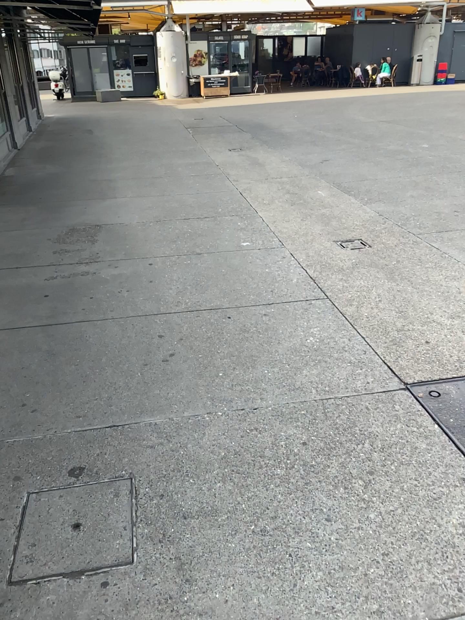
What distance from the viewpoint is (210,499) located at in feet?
6.49

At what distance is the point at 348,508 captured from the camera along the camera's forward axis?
1926 millimetres

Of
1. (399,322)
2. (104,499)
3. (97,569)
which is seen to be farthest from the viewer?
(399,322)

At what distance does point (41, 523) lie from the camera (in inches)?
74.4

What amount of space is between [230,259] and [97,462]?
2514 mm

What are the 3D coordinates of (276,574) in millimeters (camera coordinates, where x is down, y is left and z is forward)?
(882, -145, 1682)

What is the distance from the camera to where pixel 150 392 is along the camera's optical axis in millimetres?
2639

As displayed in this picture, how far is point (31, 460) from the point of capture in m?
2.19

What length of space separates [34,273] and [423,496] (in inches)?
133

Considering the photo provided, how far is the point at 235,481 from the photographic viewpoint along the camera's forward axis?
2.06m

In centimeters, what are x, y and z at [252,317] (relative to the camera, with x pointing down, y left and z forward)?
(9, -13, 340)

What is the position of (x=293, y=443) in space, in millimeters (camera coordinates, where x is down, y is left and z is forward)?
(616, -271, 2270)

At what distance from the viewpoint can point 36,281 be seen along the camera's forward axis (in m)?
4.05

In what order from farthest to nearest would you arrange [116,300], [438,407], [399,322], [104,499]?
[116,300], [399,322], [438,407], [104,499]

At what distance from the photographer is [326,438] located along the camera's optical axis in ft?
7.52

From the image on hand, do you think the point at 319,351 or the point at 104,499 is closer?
the point at 104,499

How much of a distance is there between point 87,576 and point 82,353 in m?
1.49

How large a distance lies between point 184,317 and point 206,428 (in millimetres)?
1166

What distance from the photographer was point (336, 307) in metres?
3.52

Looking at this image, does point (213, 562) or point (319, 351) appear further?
point (319, 351)

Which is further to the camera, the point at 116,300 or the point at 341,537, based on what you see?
the point at 116,300

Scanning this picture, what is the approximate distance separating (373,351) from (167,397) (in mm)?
1213

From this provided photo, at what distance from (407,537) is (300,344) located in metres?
1.40
